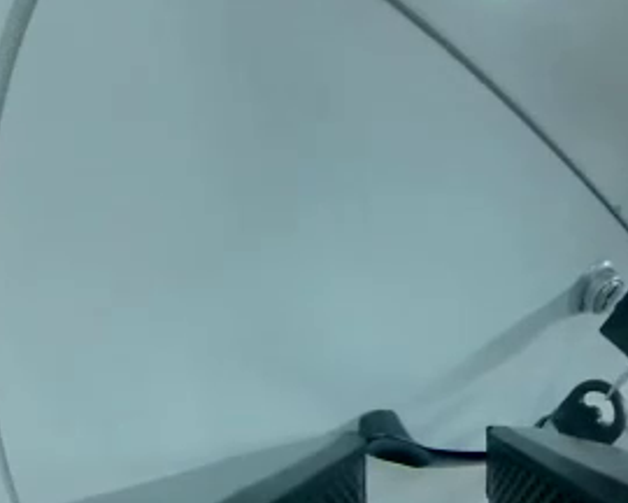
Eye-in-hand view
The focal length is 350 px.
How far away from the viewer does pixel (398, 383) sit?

9.6 centimetres.

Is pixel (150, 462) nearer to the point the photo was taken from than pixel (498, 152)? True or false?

False.

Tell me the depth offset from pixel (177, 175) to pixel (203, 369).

2.0 centimetres.

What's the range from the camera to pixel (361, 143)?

6.2 centimetres.

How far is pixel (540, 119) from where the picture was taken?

6.3 centimetres.

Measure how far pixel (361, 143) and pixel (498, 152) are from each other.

3.1 centimetres.

